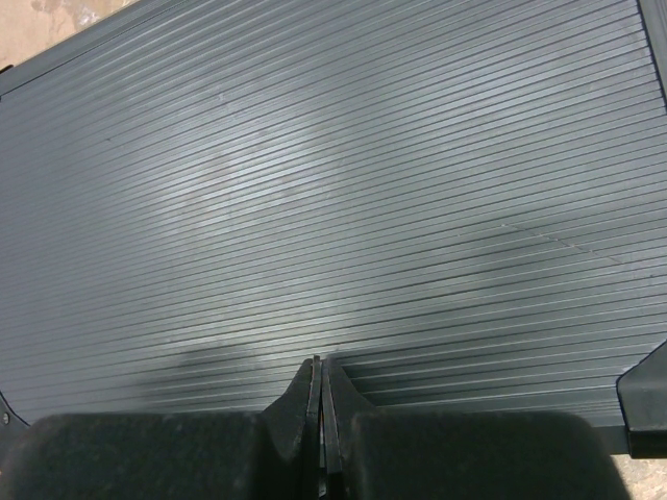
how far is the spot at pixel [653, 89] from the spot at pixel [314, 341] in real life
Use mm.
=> 125
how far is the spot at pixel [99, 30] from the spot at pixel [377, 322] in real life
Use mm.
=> 181
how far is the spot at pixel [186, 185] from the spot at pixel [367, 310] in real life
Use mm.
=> 89
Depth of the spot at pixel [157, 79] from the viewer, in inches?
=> 7.4
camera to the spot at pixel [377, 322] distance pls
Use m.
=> 0.148
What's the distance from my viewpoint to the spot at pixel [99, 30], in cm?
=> 20.3
